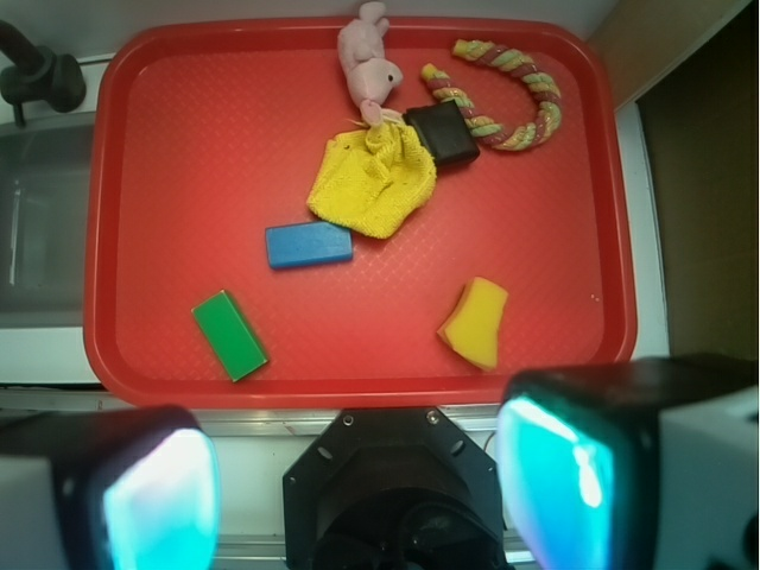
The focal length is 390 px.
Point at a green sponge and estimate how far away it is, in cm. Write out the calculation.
Pixel: (232, 336)
Endpoints: (208, 300), (252, 372)
Span in pixels = √((252 − 208)² + (372 − 300)²) = 84 px
True span ≈ 5.9 cm
Distance = focal length × true span ÷ span in pixels = 390 × 5.9 ÷ 84 = 27.4 cm
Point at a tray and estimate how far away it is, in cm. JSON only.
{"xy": [156, 143], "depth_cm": 29.9}
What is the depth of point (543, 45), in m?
0.31
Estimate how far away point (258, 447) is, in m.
0.29
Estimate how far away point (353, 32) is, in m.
0.29
